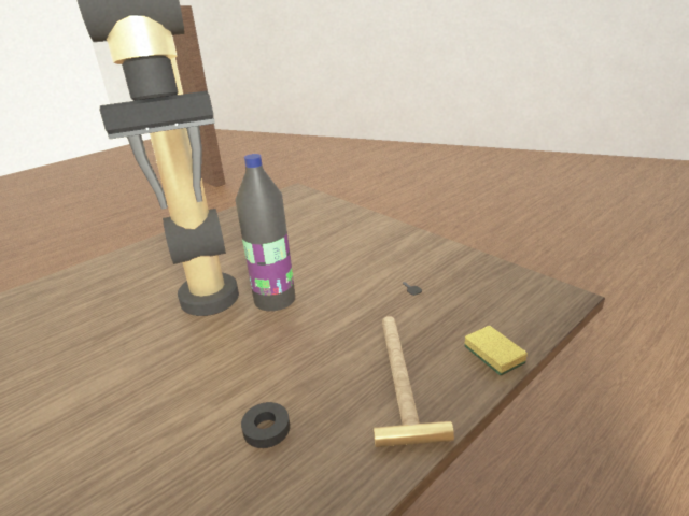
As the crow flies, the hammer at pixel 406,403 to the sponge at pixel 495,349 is 7.7 inches.
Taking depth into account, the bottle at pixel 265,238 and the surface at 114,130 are 14.8 inches apart.
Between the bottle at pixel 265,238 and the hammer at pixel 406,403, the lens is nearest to the hammer.
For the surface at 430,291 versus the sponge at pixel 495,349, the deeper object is the surface at 430,291.
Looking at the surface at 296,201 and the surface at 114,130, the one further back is the surface at 296,201.
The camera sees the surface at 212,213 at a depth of 37.0 inches.
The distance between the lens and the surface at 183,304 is 38.8 inches.
